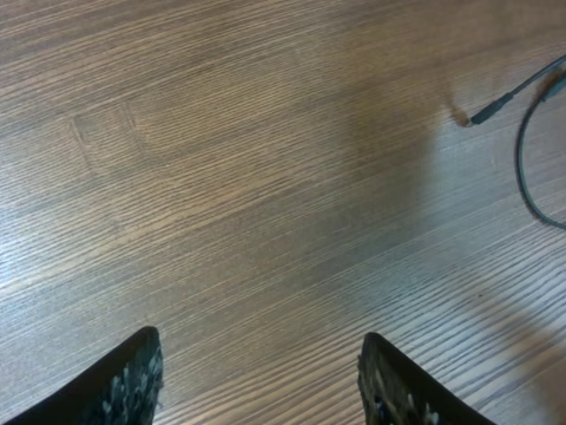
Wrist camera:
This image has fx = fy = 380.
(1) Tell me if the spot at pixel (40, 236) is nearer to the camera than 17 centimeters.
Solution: no
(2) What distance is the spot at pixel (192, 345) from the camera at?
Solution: 28.6 centimeters
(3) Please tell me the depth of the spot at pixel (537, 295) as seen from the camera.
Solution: 38.6 centimeters
